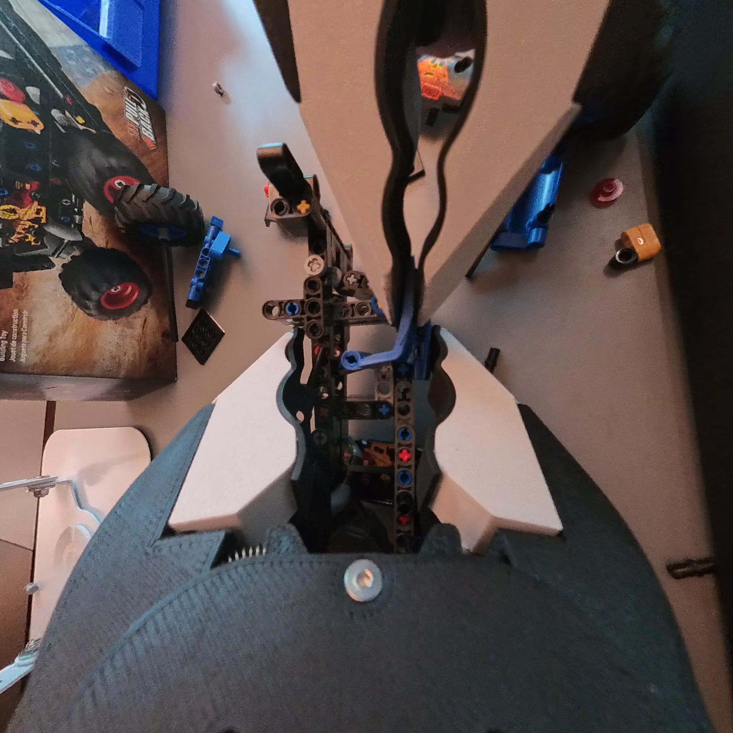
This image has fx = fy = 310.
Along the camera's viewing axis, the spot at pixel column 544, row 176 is 151 millimeters out.
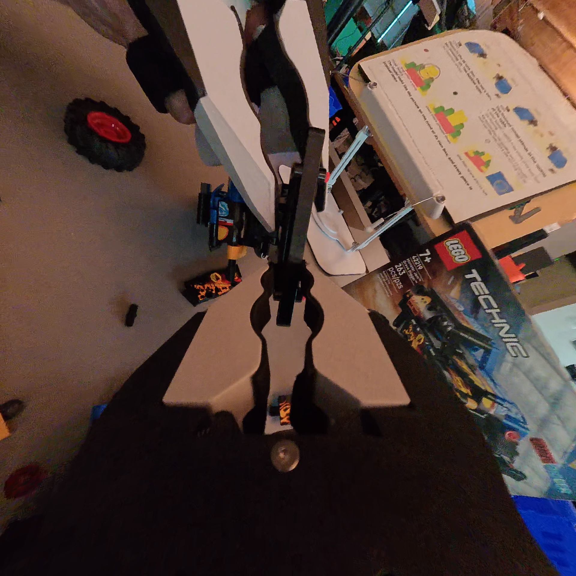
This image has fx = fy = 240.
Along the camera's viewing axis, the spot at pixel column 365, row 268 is 496 millimeters out.
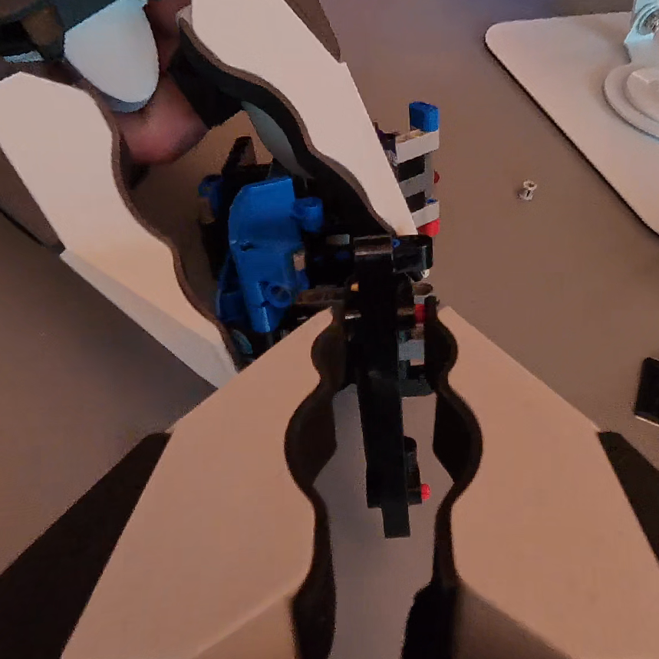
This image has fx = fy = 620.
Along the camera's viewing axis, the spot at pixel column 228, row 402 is 102 millimeters out.
